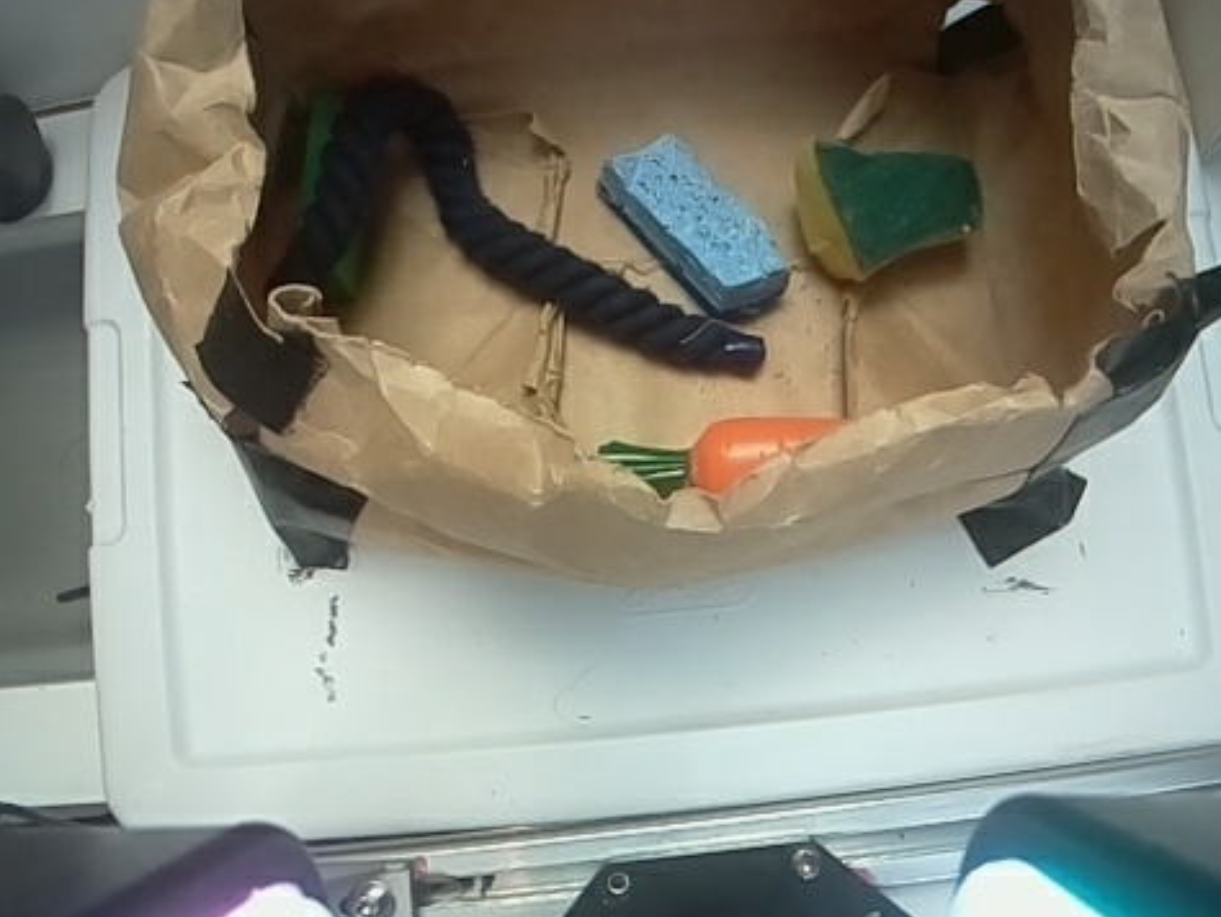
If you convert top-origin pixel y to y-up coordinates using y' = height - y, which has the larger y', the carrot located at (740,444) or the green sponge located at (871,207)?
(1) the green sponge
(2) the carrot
(1)
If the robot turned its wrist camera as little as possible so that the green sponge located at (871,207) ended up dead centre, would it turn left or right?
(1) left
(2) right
(2)
